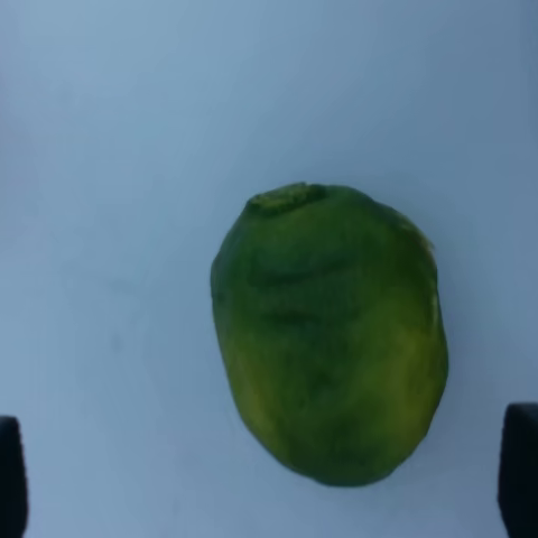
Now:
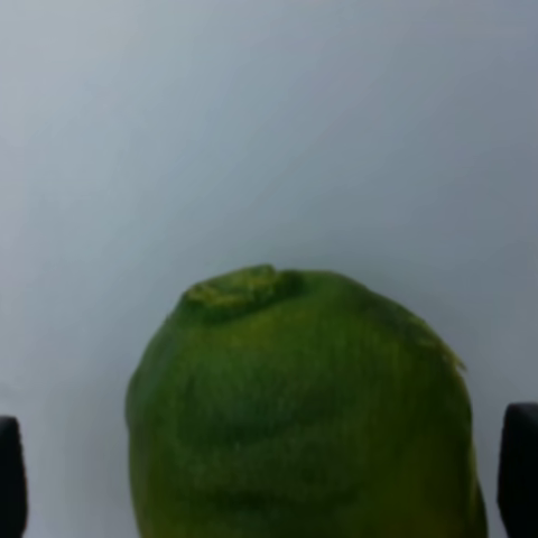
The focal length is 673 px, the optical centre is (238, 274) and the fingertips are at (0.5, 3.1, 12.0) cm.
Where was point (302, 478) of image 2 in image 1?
[324, 303]
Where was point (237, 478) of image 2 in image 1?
[284, 303]
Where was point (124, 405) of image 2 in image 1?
[210, 278]
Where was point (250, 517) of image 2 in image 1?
[293, 328]
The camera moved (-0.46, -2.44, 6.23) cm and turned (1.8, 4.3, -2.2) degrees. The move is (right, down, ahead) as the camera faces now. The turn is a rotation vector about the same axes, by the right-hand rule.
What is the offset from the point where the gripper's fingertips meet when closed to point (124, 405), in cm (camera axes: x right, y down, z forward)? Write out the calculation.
In image 1: (210, 278)
Lens distortion: small
With the camera's turn undone = (210, 278) rotated by (-1.8, -4.3, 2.2) degrees = (159, 297)
Shift in y = 297 - 405 = -108 px
Pixels from centre = 297 - 274 = 23 px
Depth = (focal length × move down - pixels from centre × move ahead) / shift = (673 × (-2.44) - 23 × 6.23) / (-108) = (-1642.12 - 143.29) / (-108) = -1785.41 / (-108) = 16.5 cm
Right of the camera = (x - centre x) × depth / focal length = (124 - 238) × 16.5 / 673 = -2.8 cm
Down from the camera = (y - centre y) × depth / focal length = (405 - 274) × 16.5 / 673 = 3.2 cm
Offset = (right, down, depth) - fingertips = (-2.8, 3.2, 16.5) - (0.5, 3.1, 12.0) = (-3.3, 0.1, 4.5) cm
Between the fingers? no
